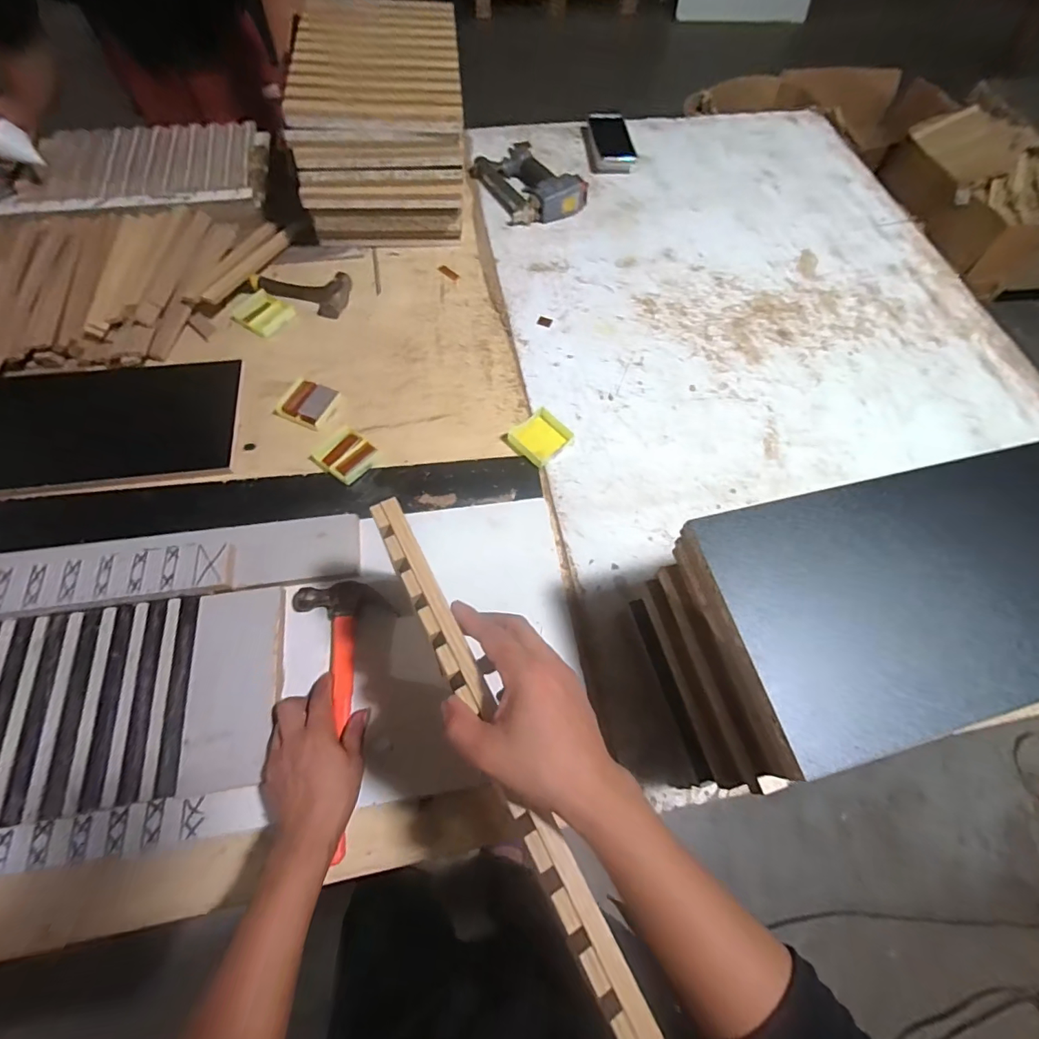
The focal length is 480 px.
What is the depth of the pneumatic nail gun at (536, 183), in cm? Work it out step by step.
Opposite edges: (476, 180), (585, 181)
Physical span parallel to the image plane ≈ 19.4 cm
Span in pixels = √((585 - 476)² + (181 - 180)²) = 109 px
Distance = focal length · physical span / span in pixels = 480 · 19.4 / 109 = 85.4 cm
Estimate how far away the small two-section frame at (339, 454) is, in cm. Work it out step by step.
Opposite edges: (364, 436), (329, 474)
Physical span parallel to the image plane ≈ 6.7 cm
Span in pixels = √((364 - 329)² + (474 - 436)²) = 52 px
Distance = focal length · physical span / span in pixels = 480 · 6.7 / 52 = 61.8 cm
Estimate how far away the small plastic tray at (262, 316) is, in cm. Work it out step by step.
Opposite edges: (236, 298), (286, 323)
Physical span parallel to the image plane ≈ 8.4 cm
Span in pixels = √((286 - 236)² + (323 - 298)²) = 56 px
Distance = focal length · physical span / span in pixels = 480 · 8.4 / 56 = 72.0 cm
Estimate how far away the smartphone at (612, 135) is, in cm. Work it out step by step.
Opposite edges: (604, 113), (621, 161)
Physical span parallel to the image plane ≈ 10.0 cm
Span in pixels = √((621 - 604)² + (161 - 113)²) = 51 px
Distance = focal length · physical span / span in pixels = 480 · 10.0 / 51 = 94.1 cm
